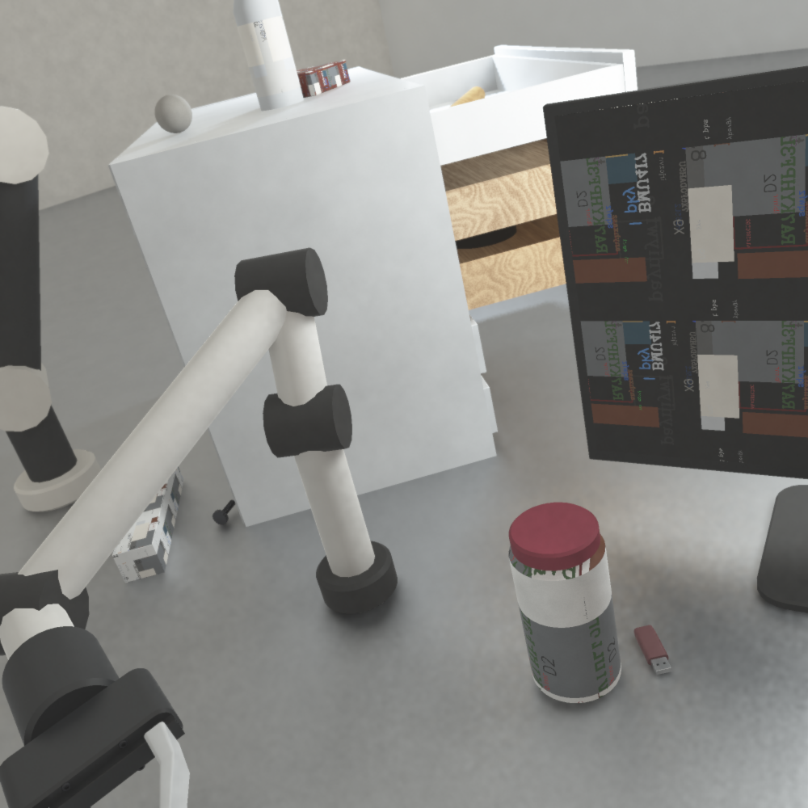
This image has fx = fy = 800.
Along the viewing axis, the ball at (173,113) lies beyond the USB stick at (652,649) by 0.24 m.
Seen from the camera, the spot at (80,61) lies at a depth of 3.78 m.
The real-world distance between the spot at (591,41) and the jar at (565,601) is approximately 3.82 m.
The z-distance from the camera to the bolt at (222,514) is 0.94 m.
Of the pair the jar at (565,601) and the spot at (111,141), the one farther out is the spot at (111,141).
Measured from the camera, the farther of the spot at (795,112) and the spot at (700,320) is the spot at (700,320).
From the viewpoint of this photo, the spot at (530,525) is 0.58 m away.
